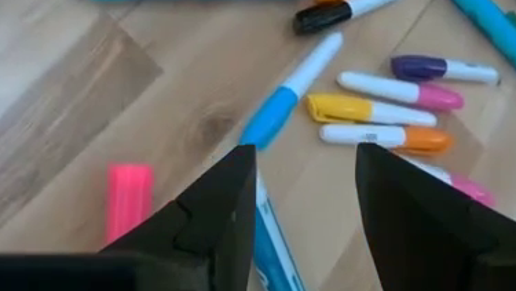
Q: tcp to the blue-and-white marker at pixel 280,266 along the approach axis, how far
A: It's 0.065 m.
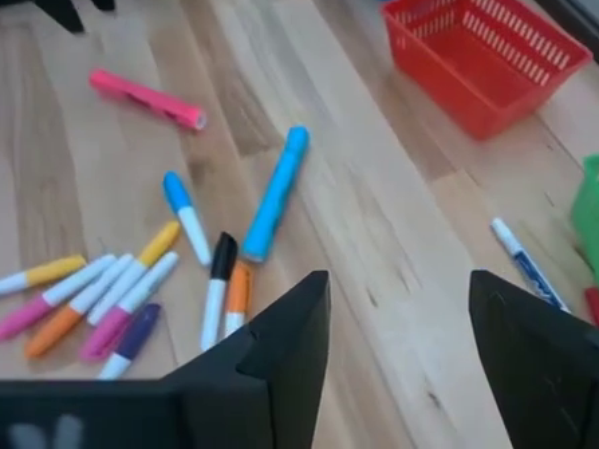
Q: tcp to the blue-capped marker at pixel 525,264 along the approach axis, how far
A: It's 0.188 m.
